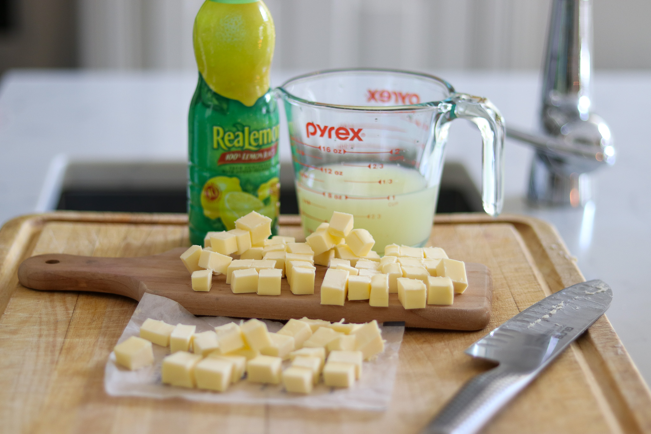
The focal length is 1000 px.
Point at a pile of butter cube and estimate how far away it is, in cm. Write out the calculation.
Pixel: (329, 252)
Endpoints: (185, 252), (466, 278)
Size in pixels = sqrt((466 - 185)^2 + (278 - 252)^2) = 282 px
Actual size: about 18.2 cm
Depth = focal length * actual size / size in pixels = 1000 * 18.2 / 282 = 64.5 cm
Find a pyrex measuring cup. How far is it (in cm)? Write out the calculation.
Pixel: (381, 149)
Endpoints: (290, 137), (500, 161)
Size in pixels = sqrt((500 - 290)^2 + (161 - 137)^2) = 211 px
Actual size: about 14.6 cm
Depth = focal length * actual size / size in pixels = 1000 * 14.6 / 211 = 69.2 cm
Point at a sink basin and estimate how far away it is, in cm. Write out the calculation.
Pixel: (174, 181)
Endpoints: (63, 187), (476, 190)
Size in pixels = sqrt((476 - 63)^2 + (190 - 187)^2) = 413 px
Actual size: about 38.5 cm
Depth = focal length * actual size / size in pixels = 1000 * 38.5 / 413 = 93.2 cm
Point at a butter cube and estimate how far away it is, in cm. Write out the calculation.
Pixel: (134, 353)
Endpoints: (115, 354), (153, 352)
Size in pixels = sqrt((153 - 115)^2 + (354 - 352)^2) = 38 px
Actual size: about 2.2 cm
Depth = focal length * actual size / size in pixels = 1000 * 2.2 / 38 = 57.9 cm
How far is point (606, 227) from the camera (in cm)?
80.7
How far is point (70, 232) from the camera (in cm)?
75.0
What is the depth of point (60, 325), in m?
0.623
